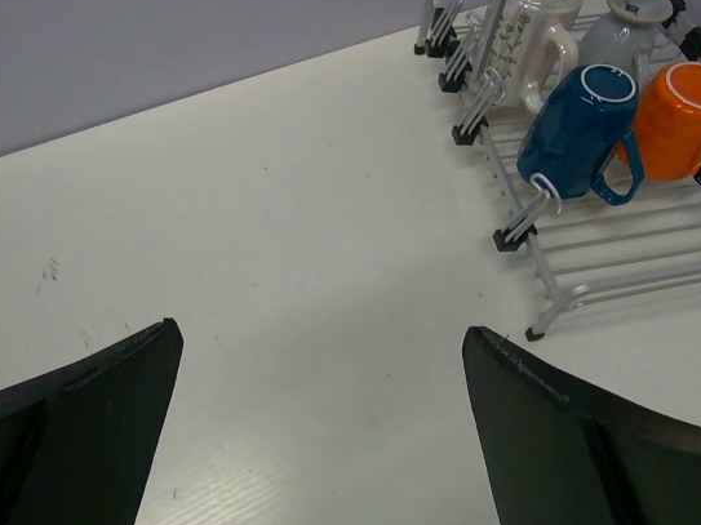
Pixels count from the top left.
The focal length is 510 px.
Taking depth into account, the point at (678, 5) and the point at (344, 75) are 0.412 metres apart.
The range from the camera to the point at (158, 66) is 0.574 metres.
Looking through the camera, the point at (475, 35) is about 0.515 metres away.
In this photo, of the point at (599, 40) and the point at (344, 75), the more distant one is the point at (344, 75).
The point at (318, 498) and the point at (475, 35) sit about 0.462 metres from each other.
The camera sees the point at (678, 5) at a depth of 0.620 metres.
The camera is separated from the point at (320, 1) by 0.610 metres.
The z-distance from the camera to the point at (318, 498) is 0.408 metres.
